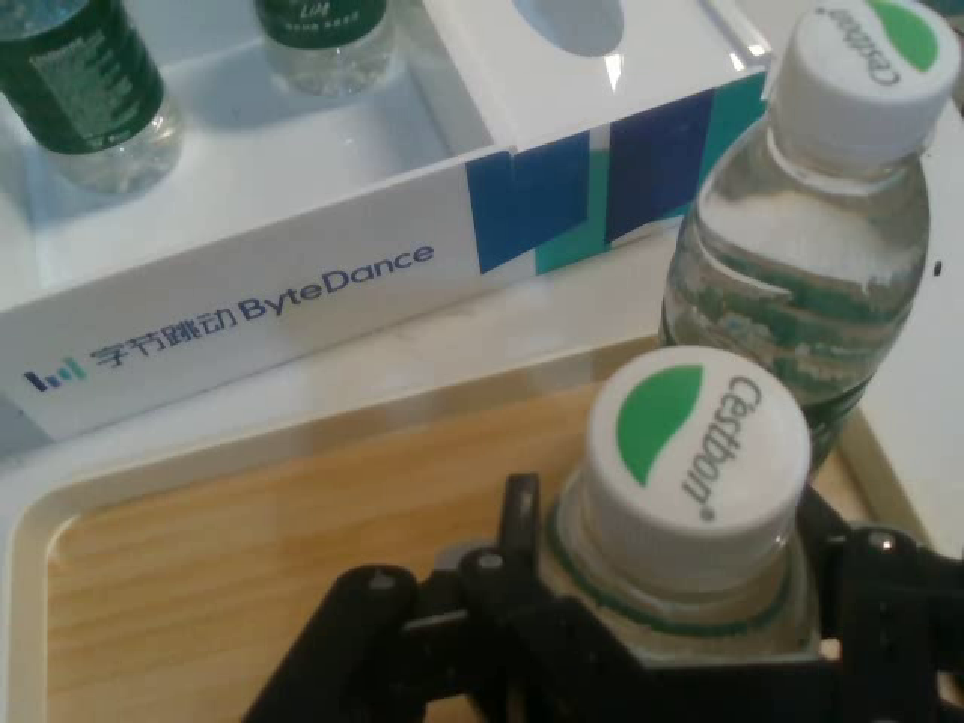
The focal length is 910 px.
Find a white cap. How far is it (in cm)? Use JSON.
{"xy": [698, 460], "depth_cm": 14.0}
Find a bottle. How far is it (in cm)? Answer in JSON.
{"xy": [802, 256], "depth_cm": 19.5}
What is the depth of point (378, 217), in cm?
32.2
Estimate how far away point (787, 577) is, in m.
0.154
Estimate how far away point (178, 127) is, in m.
0.423
